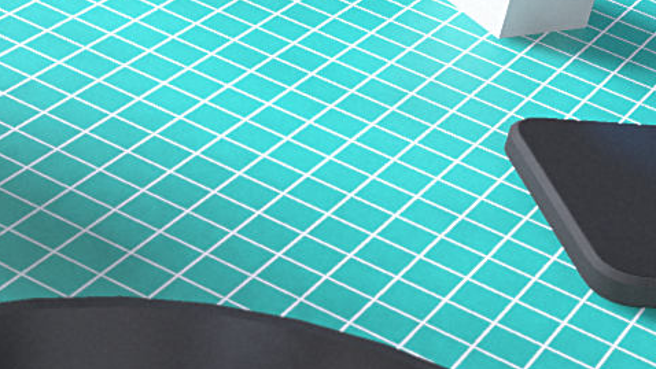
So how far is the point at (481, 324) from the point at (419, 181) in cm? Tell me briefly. Around 5.8cm.
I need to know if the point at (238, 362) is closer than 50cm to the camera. yes
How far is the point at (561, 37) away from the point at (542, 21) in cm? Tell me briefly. Best guess: 0.8cm.
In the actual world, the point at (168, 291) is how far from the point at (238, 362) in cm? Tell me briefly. Looks like 9.3cm.
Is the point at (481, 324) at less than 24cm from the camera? no
